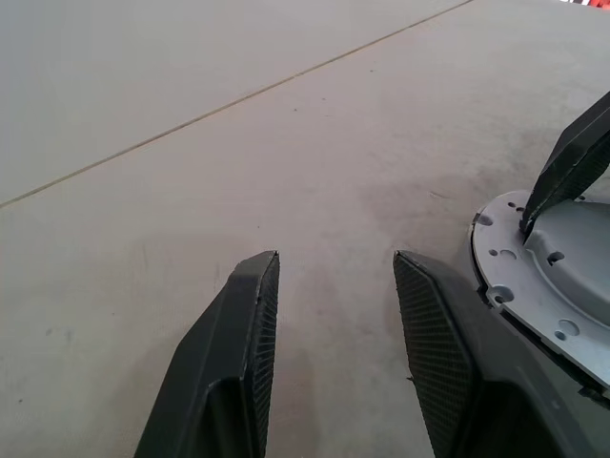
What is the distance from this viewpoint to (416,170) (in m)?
0.210

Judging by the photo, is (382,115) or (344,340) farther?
(382,115)

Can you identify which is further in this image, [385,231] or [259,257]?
[385,231]

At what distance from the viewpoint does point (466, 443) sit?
0.206 feet

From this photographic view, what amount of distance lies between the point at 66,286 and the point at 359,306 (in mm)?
118

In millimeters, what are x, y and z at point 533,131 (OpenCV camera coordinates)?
(146, -64, 238)

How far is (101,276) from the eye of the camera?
154 millimetres

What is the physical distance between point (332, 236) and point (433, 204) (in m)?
0.056

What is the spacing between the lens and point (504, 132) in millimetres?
237

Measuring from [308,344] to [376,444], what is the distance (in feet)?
0.126

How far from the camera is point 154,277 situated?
15.5 cm

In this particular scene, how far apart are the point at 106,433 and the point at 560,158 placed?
17.5cm

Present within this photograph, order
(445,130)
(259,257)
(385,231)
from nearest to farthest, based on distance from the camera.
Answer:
(259,257)
(385,231)
(445,130)

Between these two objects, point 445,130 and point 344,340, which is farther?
point 445,130

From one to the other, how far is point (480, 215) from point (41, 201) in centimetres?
20.4

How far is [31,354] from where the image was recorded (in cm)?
12.8

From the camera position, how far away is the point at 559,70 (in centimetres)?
31.1

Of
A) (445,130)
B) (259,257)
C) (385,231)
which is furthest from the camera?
(445,130)

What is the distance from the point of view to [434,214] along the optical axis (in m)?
0.184

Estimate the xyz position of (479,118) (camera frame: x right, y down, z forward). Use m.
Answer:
(0.117, -0.075, 0.249)

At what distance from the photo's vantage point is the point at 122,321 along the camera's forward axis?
139 mm

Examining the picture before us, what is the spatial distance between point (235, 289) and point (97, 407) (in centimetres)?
7.7

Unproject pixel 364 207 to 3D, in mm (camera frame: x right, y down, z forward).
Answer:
(30, -12, 189)
